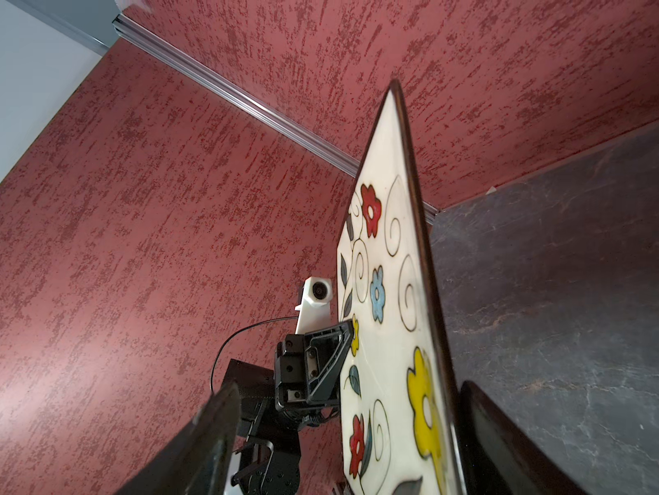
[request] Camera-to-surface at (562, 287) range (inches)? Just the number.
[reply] 14.6
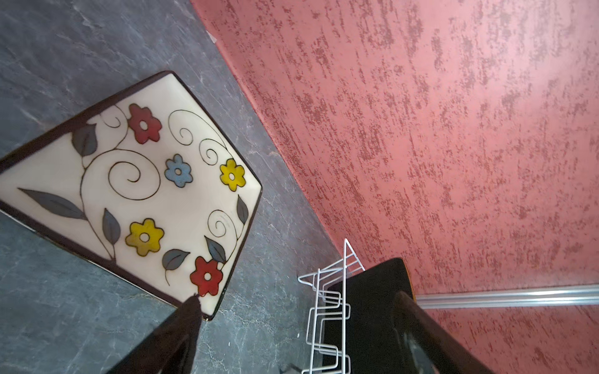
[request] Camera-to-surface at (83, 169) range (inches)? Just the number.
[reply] 7.0
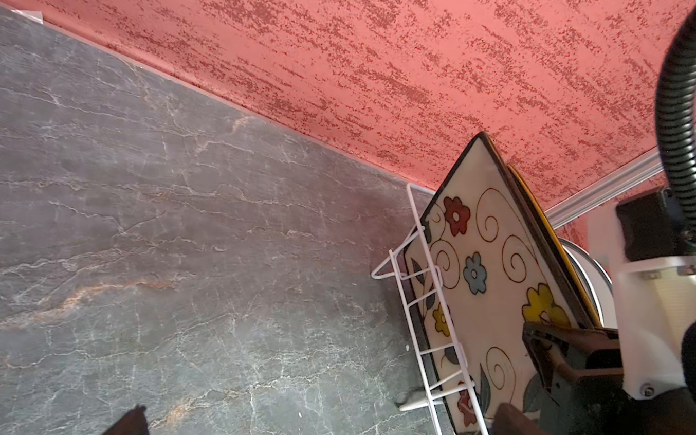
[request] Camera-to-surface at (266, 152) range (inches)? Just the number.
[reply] 17.8
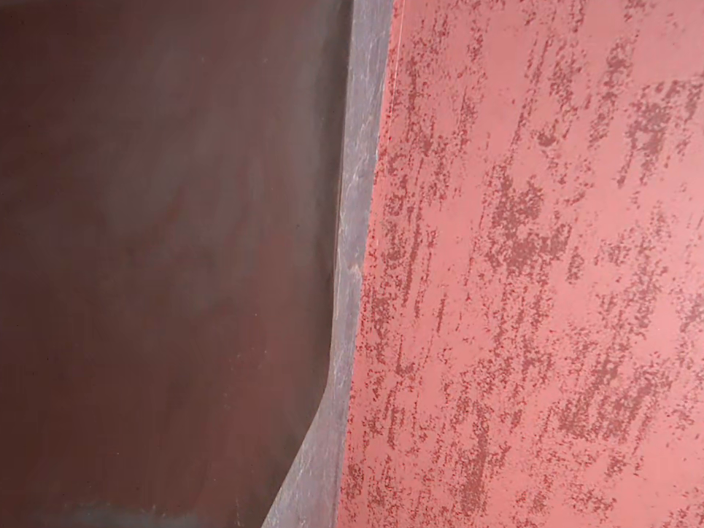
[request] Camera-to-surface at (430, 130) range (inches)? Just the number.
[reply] 16.3
